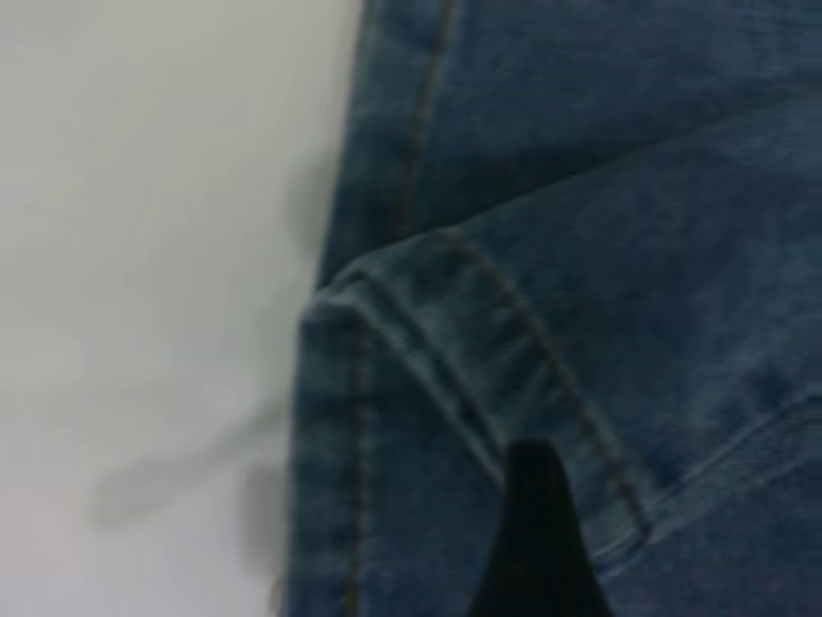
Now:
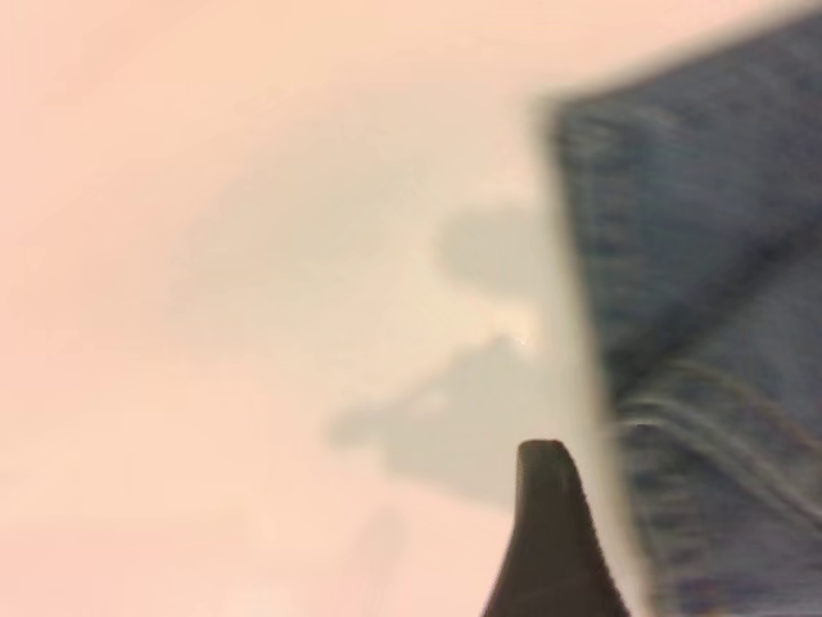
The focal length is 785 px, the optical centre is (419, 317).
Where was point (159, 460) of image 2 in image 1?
out of view
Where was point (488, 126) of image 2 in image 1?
out of view
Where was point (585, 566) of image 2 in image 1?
on the gripper
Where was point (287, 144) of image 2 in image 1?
out of view
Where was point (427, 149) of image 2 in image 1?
out of view
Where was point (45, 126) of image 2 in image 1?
out of view
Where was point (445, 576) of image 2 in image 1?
out of view
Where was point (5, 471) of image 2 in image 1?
out of view
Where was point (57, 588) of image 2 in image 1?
out of view
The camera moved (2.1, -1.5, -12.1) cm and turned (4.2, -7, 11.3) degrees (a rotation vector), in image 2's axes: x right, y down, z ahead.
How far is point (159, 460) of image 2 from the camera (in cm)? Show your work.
Same point in image 1: out of view, so can't triangulate
Depth by eye ≈ 27.3 cm
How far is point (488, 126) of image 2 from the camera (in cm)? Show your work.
Same point in image 1: out of view, so can't triangulate
Depth by eye ≈ 26.1 cm
